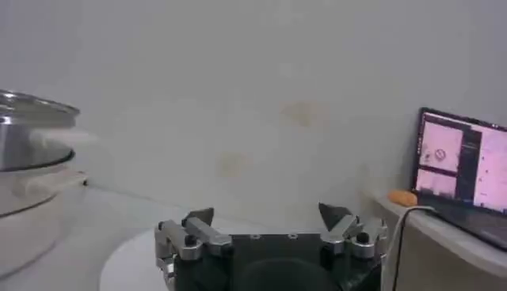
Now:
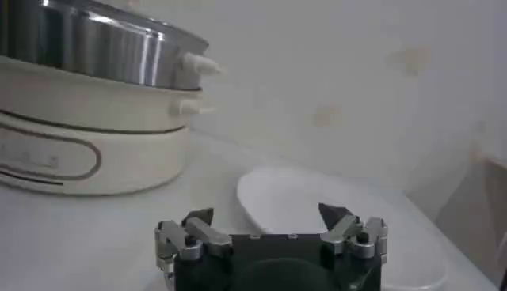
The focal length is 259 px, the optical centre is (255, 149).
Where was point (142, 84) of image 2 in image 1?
out of view
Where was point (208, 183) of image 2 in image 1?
[82, 257]
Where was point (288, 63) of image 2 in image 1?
[188, 117]
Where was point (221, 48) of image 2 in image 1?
[119, 102]
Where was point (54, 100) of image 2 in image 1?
out of view
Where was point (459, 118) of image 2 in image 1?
[344, 162]
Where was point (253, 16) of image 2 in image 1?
[151, 72]
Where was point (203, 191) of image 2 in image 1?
[69, 270]
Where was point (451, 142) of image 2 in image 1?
[341, 184]
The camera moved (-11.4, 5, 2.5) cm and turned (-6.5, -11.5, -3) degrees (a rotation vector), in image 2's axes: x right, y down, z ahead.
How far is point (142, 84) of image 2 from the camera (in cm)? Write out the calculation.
In image 1: out of view, so can't triangulate
Estimated depth ≈ 29.7 cm
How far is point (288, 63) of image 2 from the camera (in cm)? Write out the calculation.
In image 1: (188, 117)
Lens distortion: small
With the camera's turn undone = (188, 117) rotated by (6.5, 11.5, 3) degrees = (243, 86)
Shift in x = 243 - 288 = -45 px
Pixels from centre = 243 - 255 = -12 px
Depth = (focal length * move right - pixels from centre * move ahead) / shift = (259 * (-11.4) - (-12) * 2.5) / (-45) = (-2952.6 - (-30)) / (-45) = -2922.6 / (-45) = 64.9 cm
